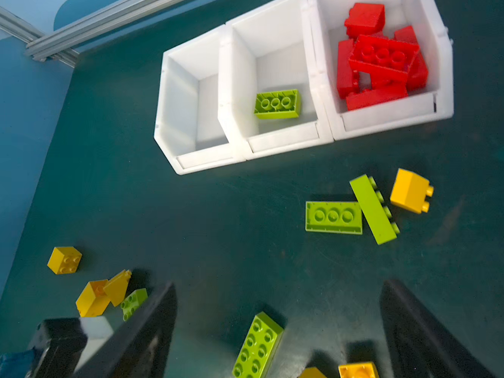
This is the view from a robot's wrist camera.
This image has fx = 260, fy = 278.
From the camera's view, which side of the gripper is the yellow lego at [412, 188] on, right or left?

right

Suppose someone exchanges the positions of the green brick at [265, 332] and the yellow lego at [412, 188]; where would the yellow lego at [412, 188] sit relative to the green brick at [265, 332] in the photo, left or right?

left

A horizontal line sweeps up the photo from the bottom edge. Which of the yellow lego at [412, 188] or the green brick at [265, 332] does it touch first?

the green brick

